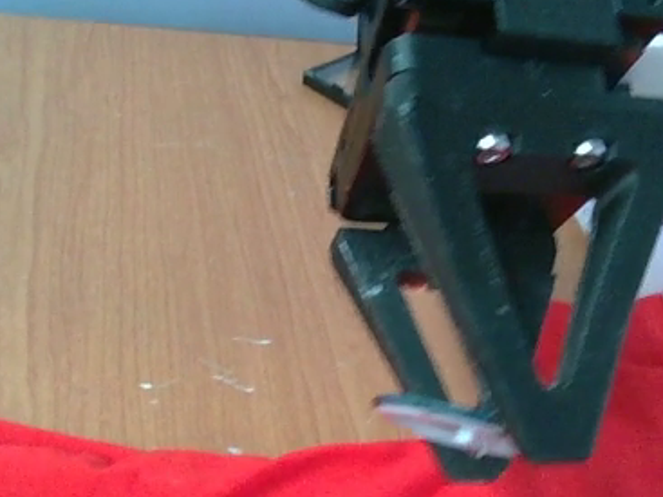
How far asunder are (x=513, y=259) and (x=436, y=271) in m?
0.064

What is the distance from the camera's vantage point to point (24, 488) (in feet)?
0.893

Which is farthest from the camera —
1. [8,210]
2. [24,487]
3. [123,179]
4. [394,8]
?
[123,179]

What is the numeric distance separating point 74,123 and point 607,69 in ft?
1.312

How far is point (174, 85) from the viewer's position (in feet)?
1.767

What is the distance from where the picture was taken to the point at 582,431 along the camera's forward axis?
138 mm

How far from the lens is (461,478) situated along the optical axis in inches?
7.02

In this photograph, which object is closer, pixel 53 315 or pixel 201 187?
pixel 53 315

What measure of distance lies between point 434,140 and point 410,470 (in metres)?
0.206

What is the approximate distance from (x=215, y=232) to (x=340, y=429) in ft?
0.493

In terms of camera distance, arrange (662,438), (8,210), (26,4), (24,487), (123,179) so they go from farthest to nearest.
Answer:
1. (26,4)
2. (123,179)
3. (8,210)
4. (662,438)
5. (24,487)

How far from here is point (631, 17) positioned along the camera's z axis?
0.496 feet

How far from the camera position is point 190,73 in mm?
556

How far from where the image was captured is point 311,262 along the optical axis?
419 millimetres

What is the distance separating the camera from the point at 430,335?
391 millimetres

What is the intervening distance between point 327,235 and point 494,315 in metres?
0.302

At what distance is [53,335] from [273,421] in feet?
0.382

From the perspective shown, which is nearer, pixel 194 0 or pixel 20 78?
pixel 20 78

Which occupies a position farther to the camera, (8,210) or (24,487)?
(8,210)

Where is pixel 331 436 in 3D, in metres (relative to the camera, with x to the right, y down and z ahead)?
(0.000, 0.089, 0.329)

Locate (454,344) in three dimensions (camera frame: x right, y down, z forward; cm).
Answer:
(6.8, 5.3, 38.8)

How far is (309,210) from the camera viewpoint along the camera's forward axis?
456 mm

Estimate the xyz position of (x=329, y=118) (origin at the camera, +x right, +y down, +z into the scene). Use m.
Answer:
(-0.001, -0.097, 0.543)
